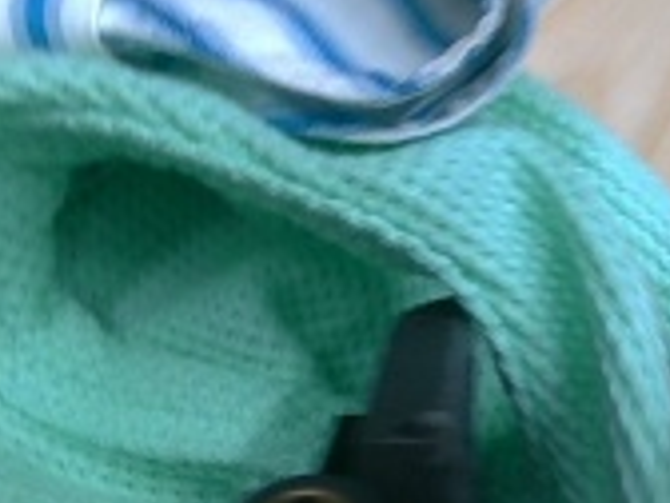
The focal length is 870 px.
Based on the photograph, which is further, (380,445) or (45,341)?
(45,341)

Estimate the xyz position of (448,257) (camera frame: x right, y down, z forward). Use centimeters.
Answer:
(1.2, 0.1, 9.1)

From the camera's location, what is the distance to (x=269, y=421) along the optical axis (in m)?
0.101

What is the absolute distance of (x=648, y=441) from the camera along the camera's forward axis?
0.080m

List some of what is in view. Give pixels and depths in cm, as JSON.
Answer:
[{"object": "green cloth", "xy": [165, 333], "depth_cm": 10.7}]

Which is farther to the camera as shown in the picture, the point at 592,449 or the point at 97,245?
the point at 97,245

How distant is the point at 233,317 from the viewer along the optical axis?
10.6 cm

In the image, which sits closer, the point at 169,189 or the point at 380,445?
the point at 380,445

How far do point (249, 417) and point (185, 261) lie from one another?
2.0 centimetres

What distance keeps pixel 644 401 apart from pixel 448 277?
0.078 feet

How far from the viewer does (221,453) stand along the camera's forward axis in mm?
99

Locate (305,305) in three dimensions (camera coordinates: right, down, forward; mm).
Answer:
(-3, 6, 105)

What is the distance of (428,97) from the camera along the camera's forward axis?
10.1cm

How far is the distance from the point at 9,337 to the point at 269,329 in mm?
27

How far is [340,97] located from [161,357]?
3.7 cm

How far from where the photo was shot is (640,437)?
3.15 inches

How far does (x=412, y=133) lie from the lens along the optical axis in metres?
0.101

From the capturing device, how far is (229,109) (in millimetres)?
95
